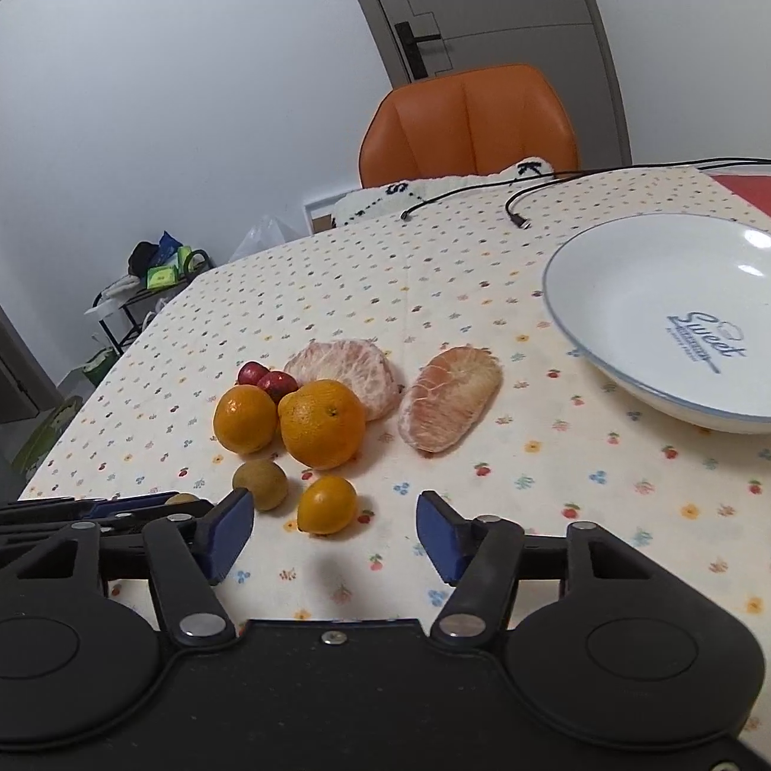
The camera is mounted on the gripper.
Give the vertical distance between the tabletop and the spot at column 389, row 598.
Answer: Approx. 0 millimeters
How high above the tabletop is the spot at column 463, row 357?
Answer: Approx. 17 millimeters
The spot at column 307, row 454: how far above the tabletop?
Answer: Approx. 19 millimeters
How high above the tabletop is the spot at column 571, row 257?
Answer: Approx. 35 millimeters
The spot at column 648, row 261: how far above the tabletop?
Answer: Approx. 18 millimeters
